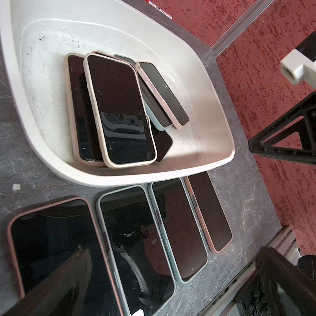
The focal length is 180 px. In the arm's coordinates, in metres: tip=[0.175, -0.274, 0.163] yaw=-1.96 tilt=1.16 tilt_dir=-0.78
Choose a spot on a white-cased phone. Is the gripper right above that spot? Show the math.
White-cased phone: at (119, 109)
Going straight down, the gripper lands at: (82, 264)
Error right in the image ≈ -0.012 m (measured in the arm's xy plane; from this camera angle, the point appears right of the landing spot)
Error up in the image ≈ 0.169 m
Image right, in the arm's axes = (cos(yaw), sin(yaw)) = (cos(-1.96), sin(-1.96)) = (-0.379, -0.925)
Image up, in the arm's axes = (-sin(yaw), cos(yaw)) = (0.925, -0.379)
Move = error right × image right + error up × image up = -0.012 × (-0.379, -0.925) + 0.169 × (0.925, -0.379) = (0.161, -0.053) m
Target = tip + move = (0.175, -0.274) + (0.161, -0.053) = (0.336, -0.327) m
Distance to move = √(0.161² + (-0.053)²) = 0.169 m
Lined up (within 0.02 m)? 0.169 ≥ 0.02, so no
